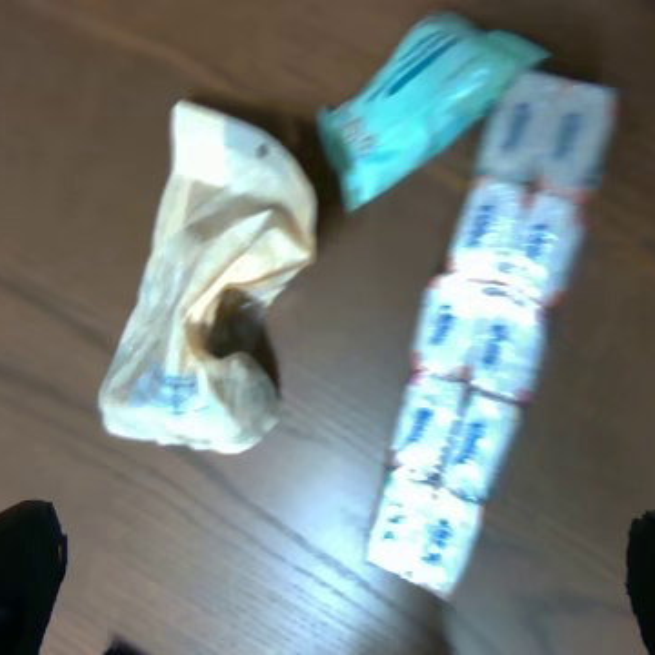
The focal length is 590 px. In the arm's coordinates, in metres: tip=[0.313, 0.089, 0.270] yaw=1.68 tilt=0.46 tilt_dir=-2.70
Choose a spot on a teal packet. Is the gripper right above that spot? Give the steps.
Teal packet: pixel (455, 64)
Spot straight below the gripper: (408, 384)
Gap right in the picture ~ 0.022 m
Gap up in the picture ~ 0.175 m
Picture right, in the arm's axes = (cos(yaw), sin(yaw)) = (cos(1.68), sin(1.68)) = (-0.109, 0.994)
Picture up, in the arm's axes = (-sin(yaw), cos(yaw)) = (-0.994, -0.109)
Move = gap right * picture right + gap up * picture up = 0.022 * (-0.109, 0.994) + 0.175 * (-0.994, -0.109) = (-0.176, 0.003) m
Target = tip + move = (0.313, 0.089) + (-0.176, 0.003) = (0.137, 0.092) m
Distance to move = sqrt((-0.176)**2 + 0.003**2) = 0.176 m
Lined up (within 0.02 m)? 0.176 >= 0.02, so no
